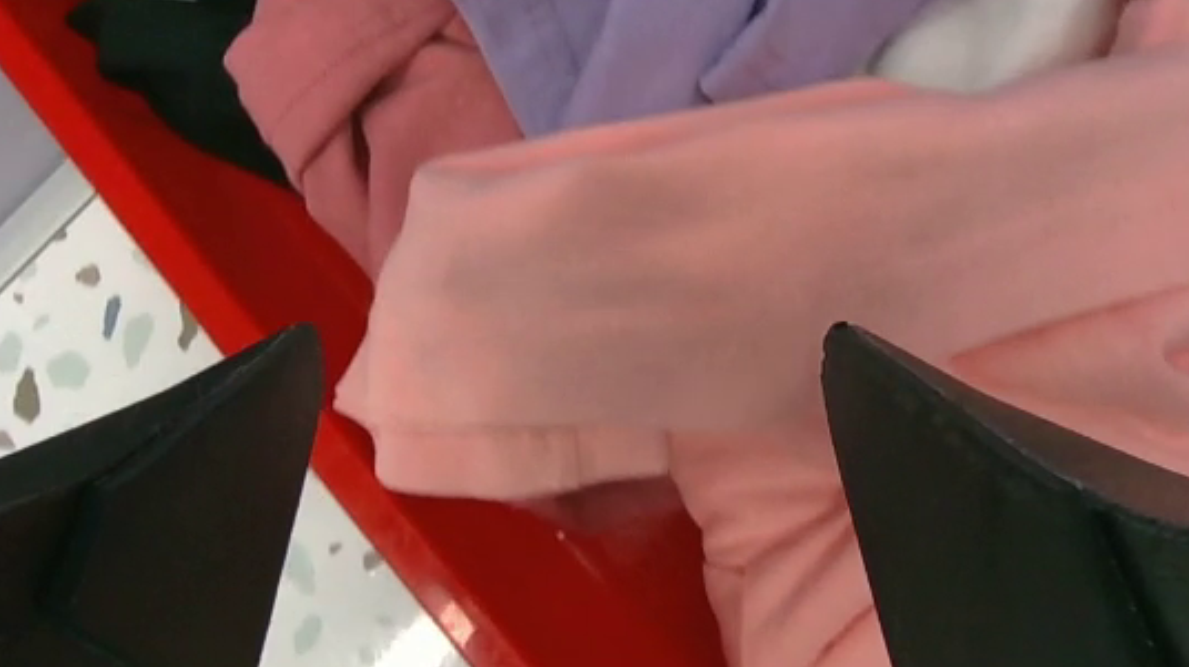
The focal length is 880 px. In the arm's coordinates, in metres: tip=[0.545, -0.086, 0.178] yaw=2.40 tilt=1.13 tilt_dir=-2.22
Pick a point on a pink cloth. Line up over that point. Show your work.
Pink cloth: at (608, 300)
Spot straight below the gripper: (615, 377)
Offset right in the image ≈ 0.000 m
Offset up in the image ≈ 0.016 m
Image right, in the arm's axes = (cos(yaw), sin(yaw)) = (cos(2.40), sin(2.40)) = (-0.737, 0.675)
Image up, in the arm's axes = (-sin(yaw), cos(yaw)) = (-0.675, -0.737)
Move = offset right * image right + offset up * image up = 0.000 * (-0.737, 0.675) + 0.016 * (-0.675, -0.737) = (-0.011, -0.012) m
New position = tip + move = (0.545, -0.086) + (-0.011, -0.012) = (0.534, -0.098) m
Distance to move = sqrt((-0.011)^2 + (-0.012)^2) = 0.016 m
Lined up to begin with (within 0.02 m)? 0.016 < 0.02, so yes
